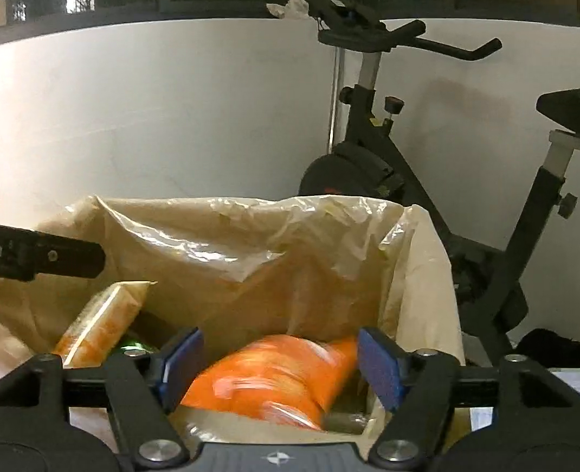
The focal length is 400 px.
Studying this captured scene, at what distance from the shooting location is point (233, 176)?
135.6 cm

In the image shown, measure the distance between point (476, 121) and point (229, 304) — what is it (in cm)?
104.8

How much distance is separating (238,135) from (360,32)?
0.551 m

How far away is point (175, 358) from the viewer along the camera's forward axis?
0.333 feet

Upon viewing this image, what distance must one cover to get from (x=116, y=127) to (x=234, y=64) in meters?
0.441

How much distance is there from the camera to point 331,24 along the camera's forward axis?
3.343 feet

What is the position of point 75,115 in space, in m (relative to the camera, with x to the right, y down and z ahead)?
(-0.598, -0.338, 0.986)

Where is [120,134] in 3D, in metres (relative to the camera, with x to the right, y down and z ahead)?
(-0.492, -0.296, 1.086)

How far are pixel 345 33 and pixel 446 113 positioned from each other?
43.5cm

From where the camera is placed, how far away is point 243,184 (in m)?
1.391

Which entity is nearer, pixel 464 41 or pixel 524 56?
pixel 524 56

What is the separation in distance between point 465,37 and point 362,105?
1.304ft

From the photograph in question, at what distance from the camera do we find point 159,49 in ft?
3.560

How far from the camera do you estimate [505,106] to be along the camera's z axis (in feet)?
3.312

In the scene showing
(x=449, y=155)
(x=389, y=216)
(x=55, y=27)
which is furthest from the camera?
(x=449, y=155)

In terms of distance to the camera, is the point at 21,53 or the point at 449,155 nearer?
the point at 21,53

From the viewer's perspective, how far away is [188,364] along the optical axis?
11.0cm

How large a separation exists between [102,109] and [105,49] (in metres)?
0.180

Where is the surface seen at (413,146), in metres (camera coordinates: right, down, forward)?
(0.413, -0.299, 1.295)

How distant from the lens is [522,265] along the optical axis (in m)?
0.855

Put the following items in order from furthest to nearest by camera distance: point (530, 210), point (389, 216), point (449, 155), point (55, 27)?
point (449, 155), point (55, 27), point (530, 210), point (389, 216)

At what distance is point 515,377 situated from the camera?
78mm

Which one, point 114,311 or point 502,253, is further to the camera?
point 502,253
